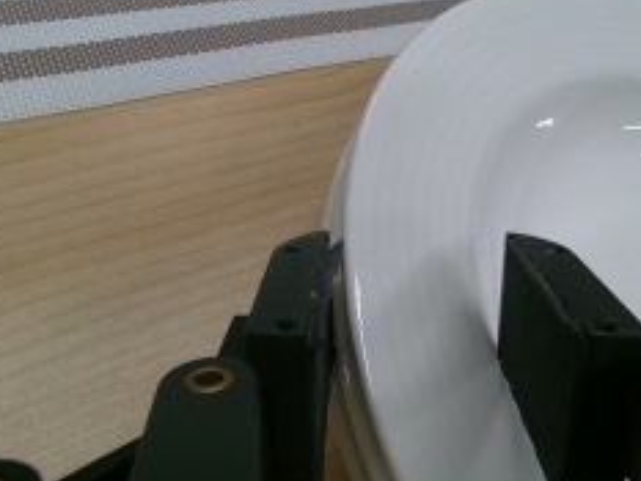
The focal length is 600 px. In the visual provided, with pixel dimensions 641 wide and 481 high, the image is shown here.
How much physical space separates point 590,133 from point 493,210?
54 mm

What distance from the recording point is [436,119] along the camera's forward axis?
11.7cm

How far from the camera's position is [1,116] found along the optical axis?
6.62 inches

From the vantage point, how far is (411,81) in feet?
0.394

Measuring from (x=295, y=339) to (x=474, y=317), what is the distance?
0.115ft

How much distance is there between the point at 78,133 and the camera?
0.171 metres

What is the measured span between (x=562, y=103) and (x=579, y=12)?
1.25 inches

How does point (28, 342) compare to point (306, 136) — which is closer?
point (28, 342)

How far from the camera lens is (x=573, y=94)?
156 mm

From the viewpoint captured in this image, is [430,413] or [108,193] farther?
[108,193]

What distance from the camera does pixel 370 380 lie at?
0.275ft

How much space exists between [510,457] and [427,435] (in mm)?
13

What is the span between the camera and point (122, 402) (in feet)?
0.447

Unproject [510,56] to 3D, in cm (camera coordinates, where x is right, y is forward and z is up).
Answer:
(4.7, 14.4, 4.5)

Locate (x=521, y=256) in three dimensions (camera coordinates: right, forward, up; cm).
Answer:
(3.0, 8.7, -0.2)

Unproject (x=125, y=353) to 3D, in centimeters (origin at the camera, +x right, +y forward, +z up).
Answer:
(-4.5, 14.2, -2.6)

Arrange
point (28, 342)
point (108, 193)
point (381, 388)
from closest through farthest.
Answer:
point (381, 388), point (28, 342), point (108, 193)

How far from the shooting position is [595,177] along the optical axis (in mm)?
165

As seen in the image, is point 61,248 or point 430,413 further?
point 61,248

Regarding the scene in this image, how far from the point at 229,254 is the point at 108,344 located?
37 mm

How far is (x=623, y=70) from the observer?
161 mm

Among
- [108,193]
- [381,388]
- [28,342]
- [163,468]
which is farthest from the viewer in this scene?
[108,193]

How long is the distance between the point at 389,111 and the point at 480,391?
5.3 centimetres
